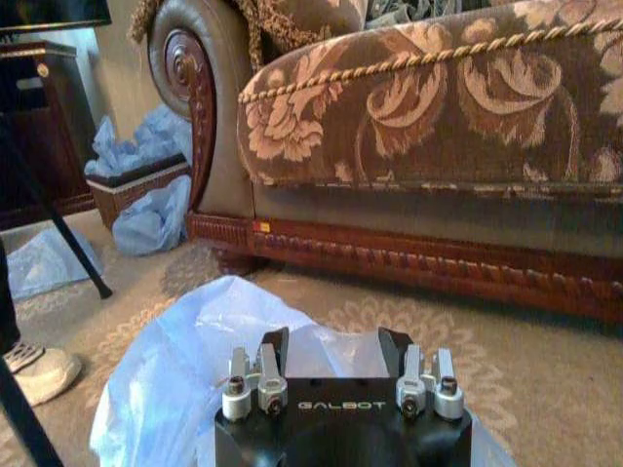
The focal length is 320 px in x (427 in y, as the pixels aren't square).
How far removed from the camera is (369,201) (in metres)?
0.705

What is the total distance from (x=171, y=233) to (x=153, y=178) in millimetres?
255

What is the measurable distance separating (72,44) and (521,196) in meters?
2.375

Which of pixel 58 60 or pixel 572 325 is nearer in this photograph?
pixel 572 325

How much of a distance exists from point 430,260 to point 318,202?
0.897 feet

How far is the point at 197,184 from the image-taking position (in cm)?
91.3

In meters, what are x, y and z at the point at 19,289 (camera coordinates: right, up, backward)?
(-0.962, -0.138, -1.050)

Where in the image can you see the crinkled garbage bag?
[175,361]

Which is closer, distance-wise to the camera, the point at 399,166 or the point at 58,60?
the point at 399,166

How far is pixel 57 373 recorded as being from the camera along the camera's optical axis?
0.675 m

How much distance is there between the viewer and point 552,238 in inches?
22.20

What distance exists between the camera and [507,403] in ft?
1.796

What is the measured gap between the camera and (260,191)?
830 mm

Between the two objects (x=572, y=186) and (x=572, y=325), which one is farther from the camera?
(x=572, y=325)

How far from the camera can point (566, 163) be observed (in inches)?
17.61

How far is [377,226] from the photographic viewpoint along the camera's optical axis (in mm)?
720

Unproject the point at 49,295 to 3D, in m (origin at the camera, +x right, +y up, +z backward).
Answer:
(-0.844, -0.151, -1.021)

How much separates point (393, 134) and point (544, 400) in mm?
436
